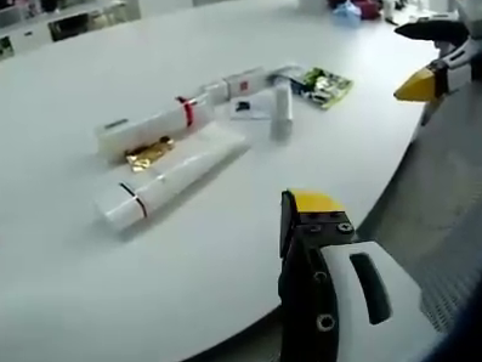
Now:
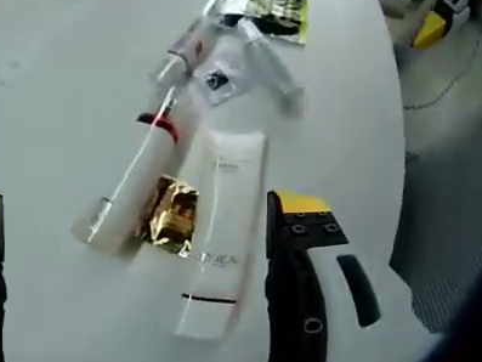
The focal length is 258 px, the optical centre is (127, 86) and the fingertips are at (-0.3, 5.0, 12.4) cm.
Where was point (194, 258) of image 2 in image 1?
[149, 172]
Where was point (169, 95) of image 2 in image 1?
[202, 96]
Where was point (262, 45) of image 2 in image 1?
[284, 92]
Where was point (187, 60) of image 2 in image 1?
[230, 88]
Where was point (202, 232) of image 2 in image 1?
[165, 165]
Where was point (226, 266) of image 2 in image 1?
[162, 183]
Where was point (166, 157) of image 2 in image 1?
[176, 128]
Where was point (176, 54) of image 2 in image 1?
[226, 81]
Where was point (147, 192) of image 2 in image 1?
[151, 135]
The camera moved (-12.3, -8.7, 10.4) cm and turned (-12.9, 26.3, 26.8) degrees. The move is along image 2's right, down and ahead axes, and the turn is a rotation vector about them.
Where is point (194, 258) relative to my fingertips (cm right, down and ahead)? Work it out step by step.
In image 1: (149, 172)
Lens distortion: too large to triangulate
Estimated depth ~ 15.5 cm
Right of the camera ~ 5.0 cm
Down from the camera ~ 12.6 cm
From the fingertips = (right, down, depth) - fingertips = (5.0, 12.6, 15.5) - (-0.3, 5.0, 12.4) = (5.3, 7.6, 3.1) cm
Would closing now pinch that exact spot? no
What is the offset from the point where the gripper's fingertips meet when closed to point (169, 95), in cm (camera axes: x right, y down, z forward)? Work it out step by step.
In image 1: (202, 96)
Lens distortion: small
Corrected for the turn = (202, 96) rotated by (12.9, -26.3, -26.8) degrees = (68, 31)
Disparity in x = 68 - 169 = -101 px
Pixels from centre = 68 - 127 = -59 px
Depth = (focal length * move right - pixels from centre * move ahead) / disparity = (258 * (-12.3) - (-59) * 10.4) / (-101) = (-3173.4 - (-613.6)) / (-101) = -2559.8 / (-101) = 25.3 cm
Right of the camera = (x - centre x) * depth / focal length = (169 - 127) * 25.3 / 258 = 4.1 cm
Down from the camera = (y - centre y) * depth / focal length = (95 - 86) * 25.3 / 258 = 0.9 cm
From the fingertips = (right, down, depth) - fingertips = (4.1, 0.9, 25.3) - (-0.3, 5.0, 12.4) = (4.4, -4.1, 12.9) cm
Would closing now pinch that exact spot? no
